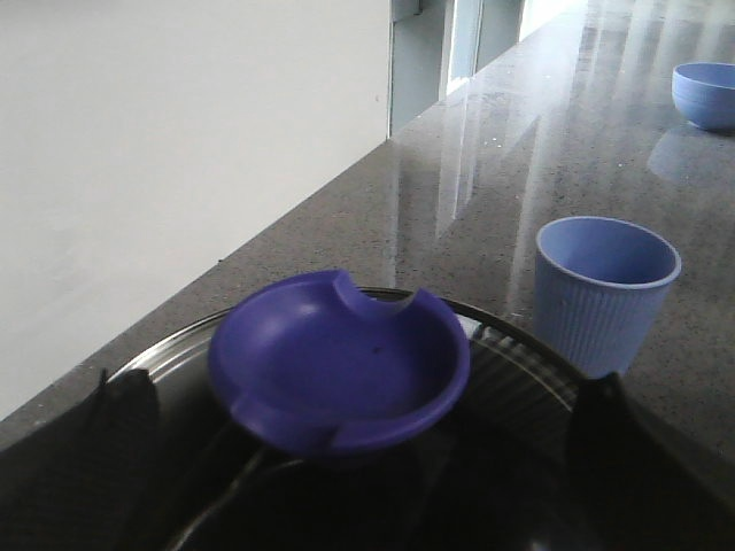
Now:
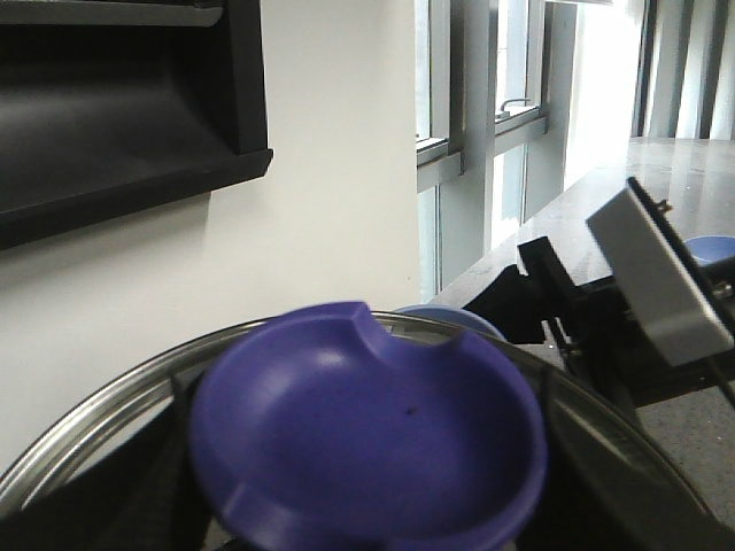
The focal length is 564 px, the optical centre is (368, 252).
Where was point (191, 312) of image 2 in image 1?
[108, 81]
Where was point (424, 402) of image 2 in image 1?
moved
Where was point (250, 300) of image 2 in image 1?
[190, 82]
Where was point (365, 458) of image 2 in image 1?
moved
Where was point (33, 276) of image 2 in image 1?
out of view
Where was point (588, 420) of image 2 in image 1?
moved
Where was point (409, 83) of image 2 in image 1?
out of view
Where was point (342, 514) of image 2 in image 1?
on the gripper
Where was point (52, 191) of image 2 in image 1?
out of view
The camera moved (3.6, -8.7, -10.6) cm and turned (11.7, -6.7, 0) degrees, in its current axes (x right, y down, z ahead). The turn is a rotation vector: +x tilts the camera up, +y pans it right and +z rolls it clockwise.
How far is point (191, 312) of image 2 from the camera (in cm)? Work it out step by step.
Match in image 1: (108, 81)
Lens distortion: small
Without the rotation = (108, 81) rotated by (-11.7, 6.7, 0) degrees = (192, 206)
Parallax in y = 206 - 312 = -106 px
Pixels from centre = 206 - 252 = -46 px
Depth = (focal length × move down - pixels from centre × move ahead) / parallax = (564 × (-8.7) - (-46) × (-10.6)) / (-106) = (-4906.8 - 487.6) / (-106) = -5394.4 / (-106) = 50.9 cm
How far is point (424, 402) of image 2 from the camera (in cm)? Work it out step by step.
Match in image 1: it moved, so can't triangulate
Depth by eye ≈ 9.3 cm
